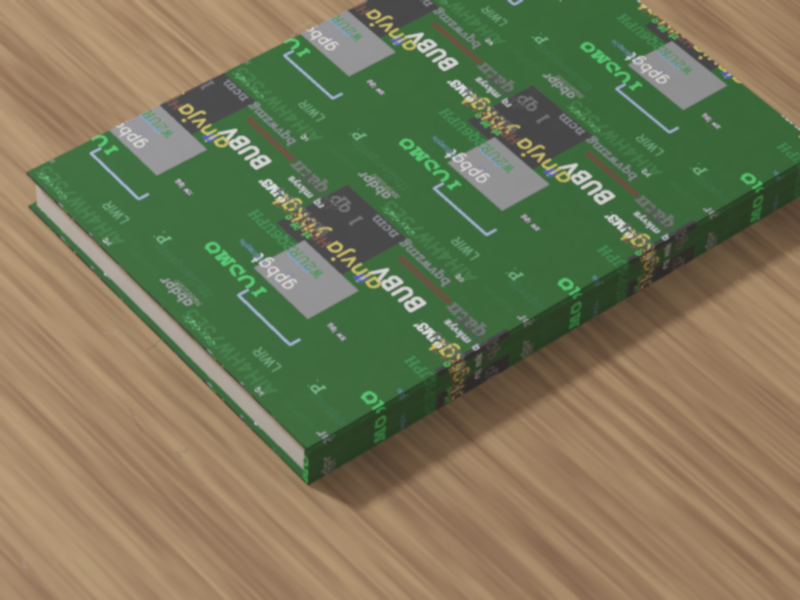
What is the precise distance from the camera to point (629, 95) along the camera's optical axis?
3.013 feet

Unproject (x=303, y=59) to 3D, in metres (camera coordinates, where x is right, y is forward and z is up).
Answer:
(-0.028, 0.923, 0.071)

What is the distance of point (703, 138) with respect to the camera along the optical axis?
90.7 cm

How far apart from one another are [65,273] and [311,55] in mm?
104

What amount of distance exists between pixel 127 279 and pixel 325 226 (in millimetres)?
57

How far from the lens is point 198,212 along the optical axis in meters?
0.878

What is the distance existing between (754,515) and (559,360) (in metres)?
0.073

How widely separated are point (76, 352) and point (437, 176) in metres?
0.115

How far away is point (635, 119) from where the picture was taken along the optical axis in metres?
0.912

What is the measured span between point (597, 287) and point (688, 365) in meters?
0.033

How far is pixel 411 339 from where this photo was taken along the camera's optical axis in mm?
848

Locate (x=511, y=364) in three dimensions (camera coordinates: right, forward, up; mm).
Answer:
(31, 862, -18)

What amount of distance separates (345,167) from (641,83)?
0.095 metres

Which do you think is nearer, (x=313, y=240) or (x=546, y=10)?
(x=313, y=240)

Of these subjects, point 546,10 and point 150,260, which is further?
point 546,10

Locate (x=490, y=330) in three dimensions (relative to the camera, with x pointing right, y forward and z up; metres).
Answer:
(0.024, 0.852, -0.008)

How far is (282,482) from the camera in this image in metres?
0.831

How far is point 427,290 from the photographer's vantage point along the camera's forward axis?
33.90 inches

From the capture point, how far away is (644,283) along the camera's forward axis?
883 mm

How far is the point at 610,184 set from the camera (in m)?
0.893
